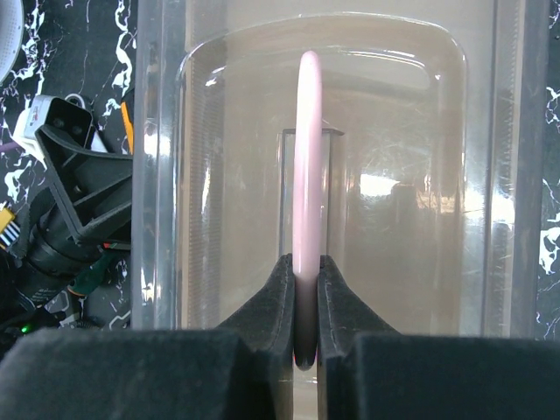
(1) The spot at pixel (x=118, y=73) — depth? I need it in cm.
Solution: 45.5
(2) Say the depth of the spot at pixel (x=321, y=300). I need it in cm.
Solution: 9.6
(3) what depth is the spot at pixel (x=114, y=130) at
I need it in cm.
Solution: 45.8
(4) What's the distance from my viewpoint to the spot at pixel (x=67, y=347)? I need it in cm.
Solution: 3.5
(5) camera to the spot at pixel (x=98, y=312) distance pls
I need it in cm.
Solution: 46.8
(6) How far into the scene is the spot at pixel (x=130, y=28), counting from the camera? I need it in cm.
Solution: 45.0
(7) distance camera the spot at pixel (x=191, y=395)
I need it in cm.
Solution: 3.1
